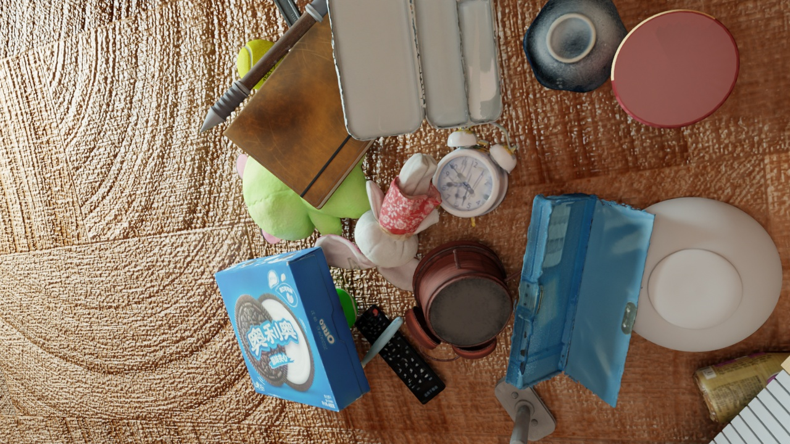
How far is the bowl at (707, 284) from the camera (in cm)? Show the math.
Opposite edges: (701, 197), (701, 352)
True size across the view ≈ 16.7 cm
Size in pixels = 352 − 197 = 155 px
Focal length ≈ 570 px
Distance = focal length × true size / size in pixels = 570 × 16.7 / 155 = 61.4 cm
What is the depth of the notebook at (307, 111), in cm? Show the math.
Opposite edges: (328, 16), (229, 139)
True size across the view ≈ 19.3 cm
Size in pixels = √((328 − 229)² + (139 − 16)²) = 158 px
Distance = focal length × true size / size in pixels = 570 × 19.3 / 158 = 69.6 cm
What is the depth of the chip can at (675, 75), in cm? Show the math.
Opposite edges: (611, 68), (739, 68)
True size across the view ≈ 11.6 cm
Size in pixels = 739 − 611 = 128 px
Distance = focal length × true size / size in pixels = 570 × 11.6 / 128 = 51.7 cm
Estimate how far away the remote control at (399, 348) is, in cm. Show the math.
Opposite edges: (363, 312), (435, 396)
True size across the view ≈ 15.4 cm
Size in pixels = √((435 − 363)² + (396 − 312)²) = 111 px
Distance = focal length × true size / size in pixels = 570 × 15.4 / 111 = 79.1 cm
